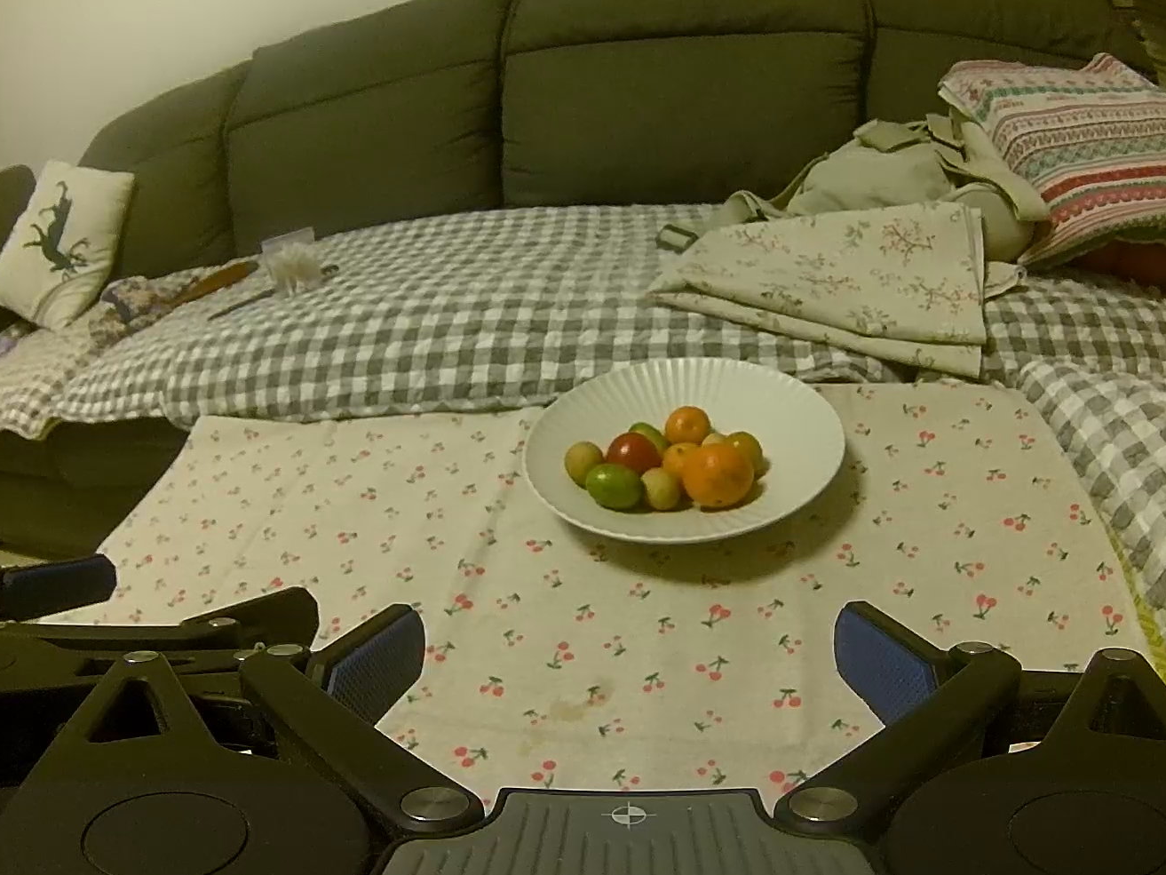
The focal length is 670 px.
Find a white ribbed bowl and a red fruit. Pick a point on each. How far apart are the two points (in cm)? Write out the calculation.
White ribbed bowl: pixel (795, 424), depth ≈ 45.9 cm
Red fruit: pixel (631, 448), depth ≈ 43.3 cm
Offset in the image plane ≈ 11.6 cm
Depth offset = 45.9 - 43.3 = 2.6 cm
Distance = √(offset in the image plane² + depth offset²) = √(11.6² + 2.6²) = 11.9 cm
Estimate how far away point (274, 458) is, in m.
0.552
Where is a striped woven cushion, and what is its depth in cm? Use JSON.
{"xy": [1115, 155], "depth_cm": 50.1}
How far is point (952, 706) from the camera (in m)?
0.072
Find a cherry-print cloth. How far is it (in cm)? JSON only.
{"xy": [583, 660], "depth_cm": 34.5}
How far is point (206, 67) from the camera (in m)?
1.112
